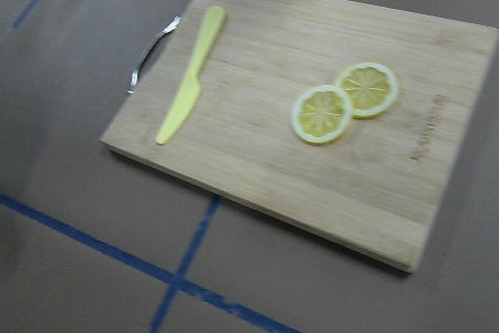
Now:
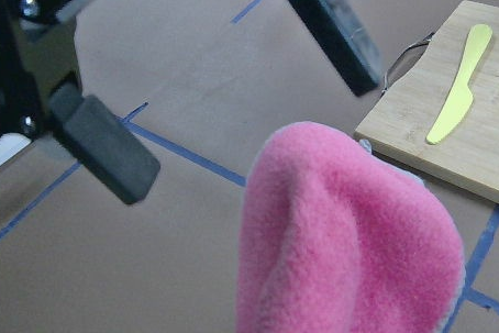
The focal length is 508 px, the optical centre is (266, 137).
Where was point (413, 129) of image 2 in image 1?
[148, 130]
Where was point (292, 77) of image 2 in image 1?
[60, 85]
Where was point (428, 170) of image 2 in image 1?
[160, 170]
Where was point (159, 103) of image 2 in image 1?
out of view
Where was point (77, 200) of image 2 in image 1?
out of view
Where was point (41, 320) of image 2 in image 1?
out of view
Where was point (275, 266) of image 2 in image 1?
out of view
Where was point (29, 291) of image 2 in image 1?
out of view
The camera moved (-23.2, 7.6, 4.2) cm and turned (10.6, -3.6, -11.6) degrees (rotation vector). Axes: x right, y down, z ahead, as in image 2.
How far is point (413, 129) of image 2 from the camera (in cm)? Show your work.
Same point in image 1: (148, 130)
Lens distortion: small
Corrected for the turn = (148, 130) rotated by (-10.6, 3.6, 11.6) degrees = (174, 203)
Disparity in x = 174 − 413 = -239 px
Pixels from centre = 174 − 266 = -92 px
Depth = (focal length × move right − pixels from centre × move ahead) / disparity = (508 × (-23.2) − (-92) × 4.2) / (-239) = (-11785.6 − (-386.4)) / (-239) = -11399.2 / (-239) = 47.7 cm
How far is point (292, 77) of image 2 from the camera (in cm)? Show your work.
Same point in image 1: (60, 85)
Lens distortion: small
Corrected for the turn = (60, 85) rotated by (-10.6, 3.6, 11.6) degrees = (103, 143)
Disparity in x = 103 − 292 = -189 px
Pixels from centre = 103 − 266 = -163 px
Depth = (focal length × move right − pixels from centre × move ahead) / disparity = (508 × (-23.2) − (-163) × 4.2) / (-189) = (-11785.6 − (-684.6)) / (-189) = -11101 / (-189) = 58.7 cm
